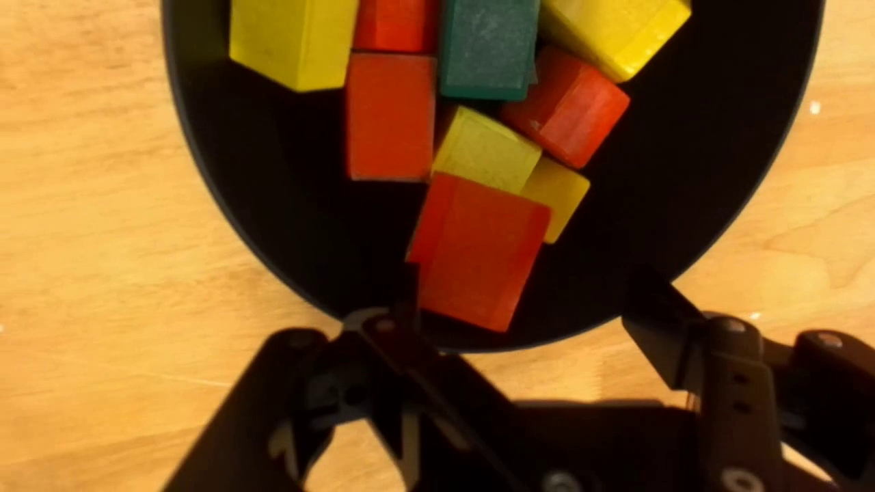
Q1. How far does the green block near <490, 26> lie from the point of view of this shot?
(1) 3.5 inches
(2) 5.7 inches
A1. (2) 5.7 inches

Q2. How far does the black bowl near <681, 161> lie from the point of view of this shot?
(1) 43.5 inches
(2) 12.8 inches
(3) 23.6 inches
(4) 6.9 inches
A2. (4) 6.9 inches

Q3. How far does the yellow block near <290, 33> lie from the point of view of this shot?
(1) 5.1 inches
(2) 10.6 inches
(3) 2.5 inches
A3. (1) 5.1 inches

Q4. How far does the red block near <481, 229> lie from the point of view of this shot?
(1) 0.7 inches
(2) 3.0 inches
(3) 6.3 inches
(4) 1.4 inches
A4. (3) 6.3 inches

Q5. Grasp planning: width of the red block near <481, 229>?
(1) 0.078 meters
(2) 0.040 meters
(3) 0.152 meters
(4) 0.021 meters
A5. (2) 0.040 meters

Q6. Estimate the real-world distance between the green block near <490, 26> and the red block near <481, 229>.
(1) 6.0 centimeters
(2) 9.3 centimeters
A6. (1) 6.0 centimeters

